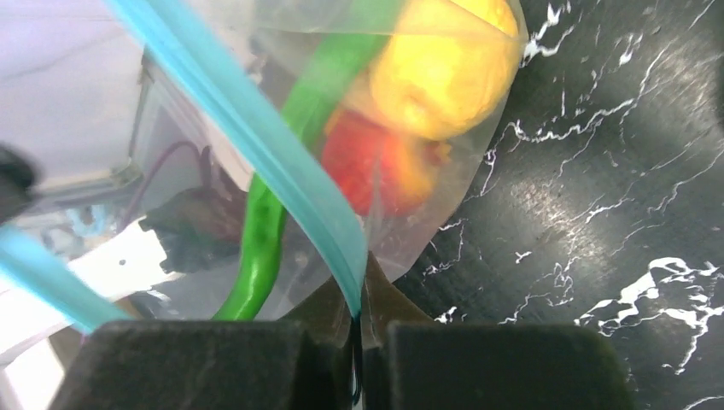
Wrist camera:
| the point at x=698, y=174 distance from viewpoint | 0.240 metres |
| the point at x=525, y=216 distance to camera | 0.308 metres |
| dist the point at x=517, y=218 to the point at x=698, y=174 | 0.118 metres |
